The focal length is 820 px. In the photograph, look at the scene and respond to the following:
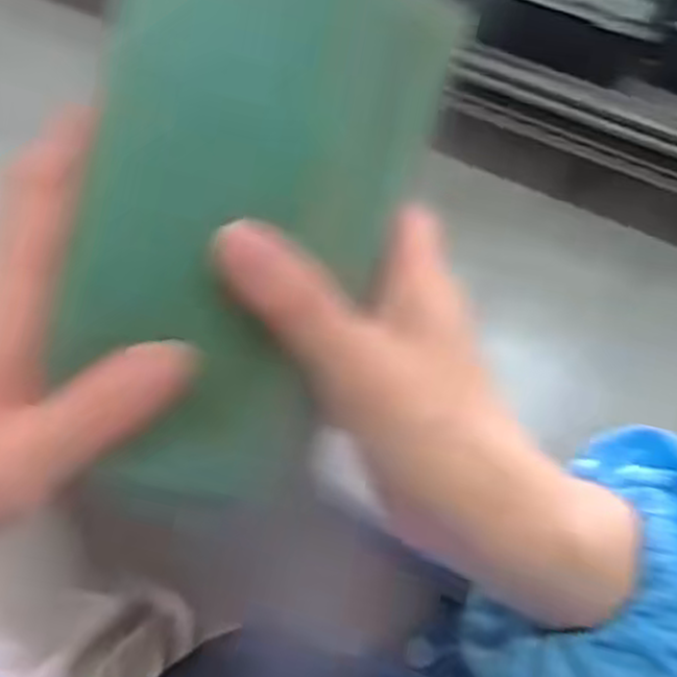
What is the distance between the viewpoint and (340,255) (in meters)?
0.273

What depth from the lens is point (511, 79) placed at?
0.527 metres

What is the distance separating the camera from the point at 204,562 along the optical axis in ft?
2.267

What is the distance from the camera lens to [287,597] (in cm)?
69.1

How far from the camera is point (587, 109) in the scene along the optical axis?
528 millimetres

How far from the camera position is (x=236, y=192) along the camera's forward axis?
0.253 metres

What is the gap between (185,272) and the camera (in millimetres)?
252

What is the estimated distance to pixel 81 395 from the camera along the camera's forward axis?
0.225 meters

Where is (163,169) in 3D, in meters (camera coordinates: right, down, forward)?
(-0.055, -0.053, 0.242)

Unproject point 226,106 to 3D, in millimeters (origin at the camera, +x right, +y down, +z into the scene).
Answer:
(-36, -73, 245)

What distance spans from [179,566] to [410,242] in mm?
476

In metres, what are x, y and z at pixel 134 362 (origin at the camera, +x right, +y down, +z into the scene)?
(-0.062, 0.006, 0.239)

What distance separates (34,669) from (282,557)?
21.9cm

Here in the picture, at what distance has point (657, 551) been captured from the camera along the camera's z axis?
0.837 ft
